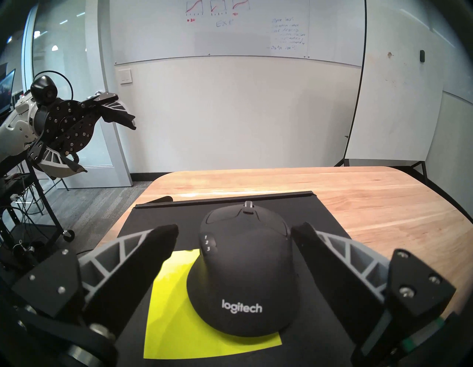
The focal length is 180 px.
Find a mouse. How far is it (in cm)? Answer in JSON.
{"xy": [246, 269], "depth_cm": 8.8}
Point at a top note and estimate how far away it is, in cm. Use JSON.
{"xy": [178, 320], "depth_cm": 9.6}
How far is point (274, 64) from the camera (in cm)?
151.7
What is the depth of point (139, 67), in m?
1.467
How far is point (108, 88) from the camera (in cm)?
149.2
